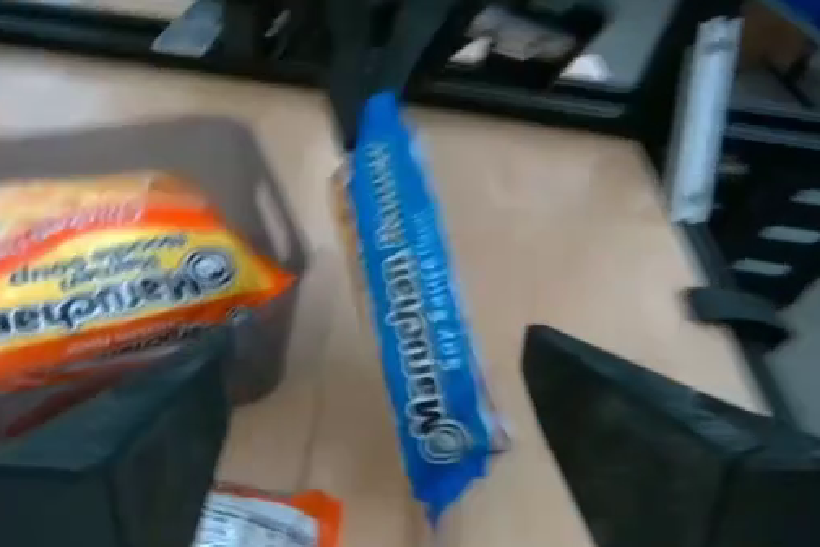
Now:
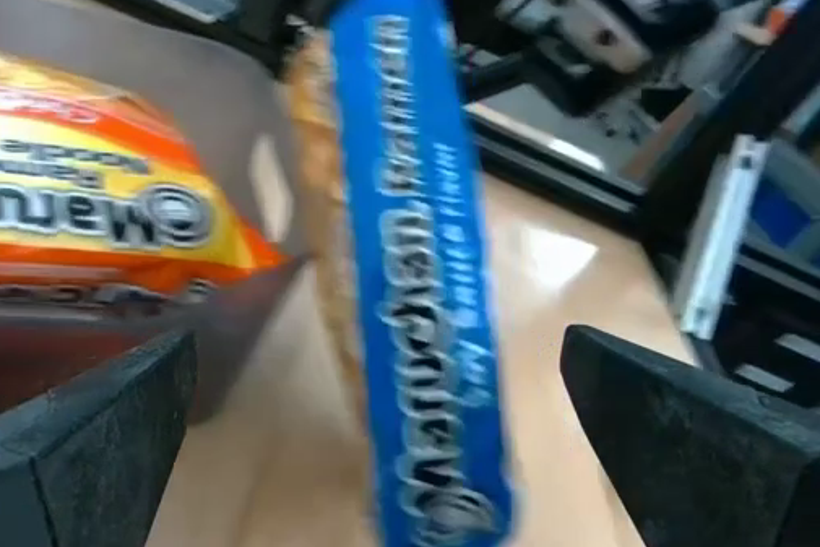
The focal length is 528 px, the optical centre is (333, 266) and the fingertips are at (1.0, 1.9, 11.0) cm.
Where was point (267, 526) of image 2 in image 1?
[326, 453]
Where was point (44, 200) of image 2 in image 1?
[128, 289]
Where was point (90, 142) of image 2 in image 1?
[141, 233]
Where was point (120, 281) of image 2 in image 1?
[187, 323]
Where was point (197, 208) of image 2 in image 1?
[221, 259]
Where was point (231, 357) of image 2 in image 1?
[274, 347]
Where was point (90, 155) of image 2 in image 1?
[144, 244]
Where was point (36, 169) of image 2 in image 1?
[116, 268]
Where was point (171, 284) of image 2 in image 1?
[218, 316]
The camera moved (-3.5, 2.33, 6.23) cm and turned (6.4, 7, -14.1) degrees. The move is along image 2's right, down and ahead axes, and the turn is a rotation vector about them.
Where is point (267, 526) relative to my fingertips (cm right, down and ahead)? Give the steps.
Match in image 1: (326, 453)
Lens distortion: small
With the camera's turn undone = (326, 453) rotated by (-6.4, -7, 14.1) degrees = (204, 509)
Disparity in x = 204 - 267 = -63 px
Pixels from centre = 204 - 333 = -129 px
Depth = (focal length × move right - pixels from centre × move ahead) / disparity = (528 × (-3.5) - (-129) × 6.23) / (-63) = (-1848 - (-803.67)) / (-63) = -1044.33 / (-63) = 16.6 cm
Right of the camera = (x - centre x) × depth / focal length = (267 - 333) × 16.6 / 528 = -2.1 cm
Down from the camera = (y - centre y) × depth / focal length = (526 - 266) × 16.6 / 528 = 8.2 cm
Offset = (right, down, depth) - fingertips = (-2.1, 8.2, 16.6) - (1.0, 1.9, 11.0) = (-3.1, 6.3, 5.6) cm
If I closed now, would that point be between the fingertips? no
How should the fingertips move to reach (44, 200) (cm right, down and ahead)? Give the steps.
Match in image 1: (128, 289)
Lens distortion: small
With the camera's turn undone = (128, 289) rotated by (-6.4, -7, 14.1) degrees = (42, 289)
Disparity in y = 289 - 200 = 89 px
Pixels from centre = 289 - 266 = 23 px
Depth = (focal length × move down - pixels from centre × move ahead) / disparity = (528 × 2.33 - 23 × 6.23) / 89 = (1230.24 - 143.29) / 89 = 1086.95 / 89 = 12.2 cm
Right of the camera = (x - centre x) × depth / focal length = (44 - 333) × 12.2 / 528 = -6.7 cm
Down from the camera = (y - centre y) × depth / focal length = (200 - 266) × 12.2 / 528 = -1.5 cm
Offset = (right, down, depth) - fingertips = (-6.7, -1.5, 12.2) - (1.0, 1.9, 11.0) = (-7.7, -3.4, 1.2) cm
If I closed now, would that point be between the fingertips? no
